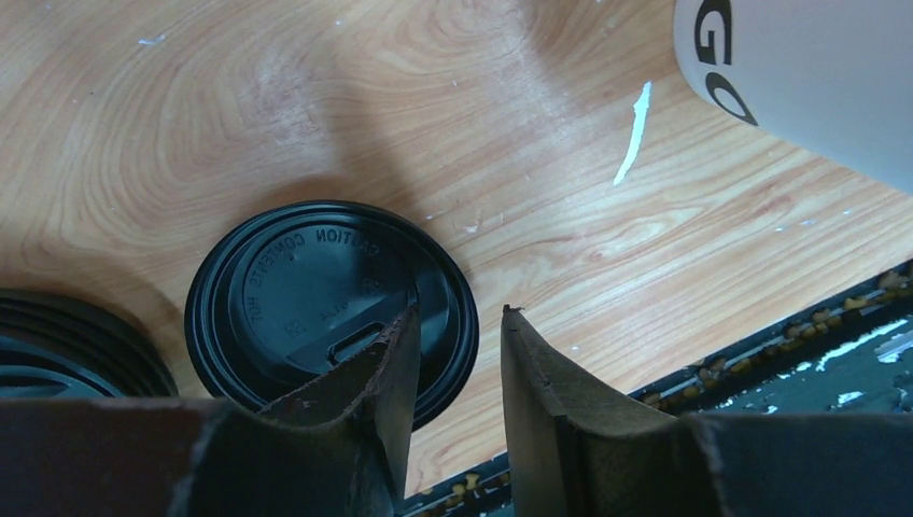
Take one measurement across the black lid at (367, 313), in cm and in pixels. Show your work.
True size ≈ 9.5 cm
Opposite edges: (189, 293), (477, 326)
Apparent size = sqrt((477 - 189)^2 + (326 - 293)^2) = 290 px
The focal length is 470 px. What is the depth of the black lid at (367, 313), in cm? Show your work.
Depth = focal length * true size / apparent size = 470 * 9.5 / 290 = 15.4 cm
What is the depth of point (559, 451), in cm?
5.6
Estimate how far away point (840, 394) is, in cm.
23.2
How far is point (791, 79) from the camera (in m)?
0.10
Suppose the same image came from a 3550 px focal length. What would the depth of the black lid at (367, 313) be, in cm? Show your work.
Depth = focal length * true size / apparent size = 3550 * 9.5 / 290 = 116.3 cm
